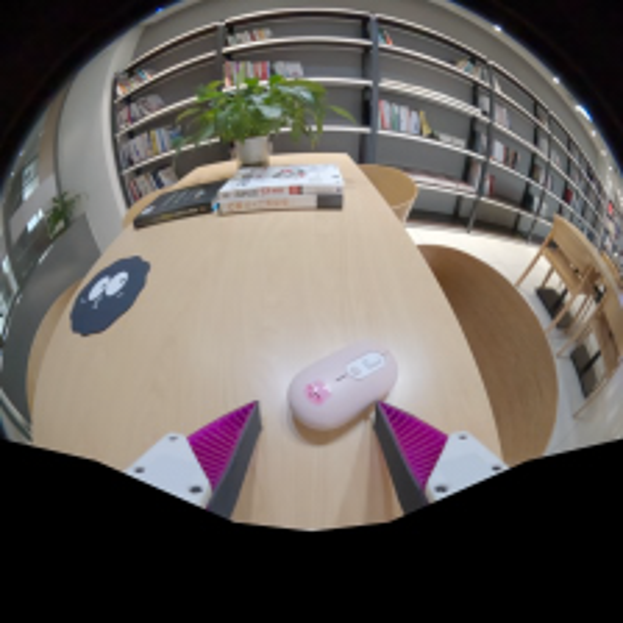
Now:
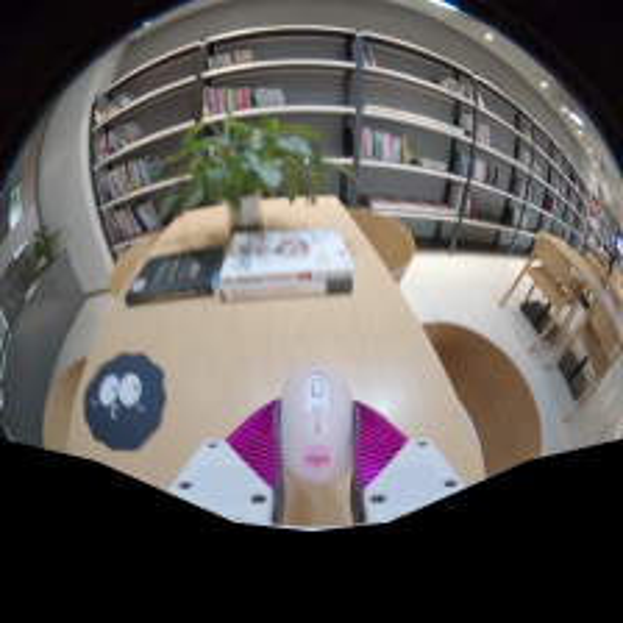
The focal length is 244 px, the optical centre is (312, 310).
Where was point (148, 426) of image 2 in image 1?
[121, 308]
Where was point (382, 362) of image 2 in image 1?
[363, 258]
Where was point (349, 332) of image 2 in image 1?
[332, 234]
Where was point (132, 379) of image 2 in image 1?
[121, 275]
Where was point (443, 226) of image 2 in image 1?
[462, 203]
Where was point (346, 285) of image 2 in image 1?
[336, 201]
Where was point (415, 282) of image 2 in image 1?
hidden
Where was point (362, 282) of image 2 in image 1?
[355, 203]
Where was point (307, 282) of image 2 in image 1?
[298, 195]
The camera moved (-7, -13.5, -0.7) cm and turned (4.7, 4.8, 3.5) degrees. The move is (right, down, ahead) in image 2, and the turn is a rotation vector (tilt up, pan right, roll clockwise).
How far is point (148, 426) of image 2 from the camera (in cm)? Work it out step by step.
In image 1: (121, 308)
Lens distortion: too large to triangulate
Depth by eye: about 26.9 cm
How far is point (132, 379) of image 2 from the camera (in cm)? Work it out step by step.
In image 1: (121, 275)
Lens distortion: too large to triangulate
Depth by eye: about 32.5 cm
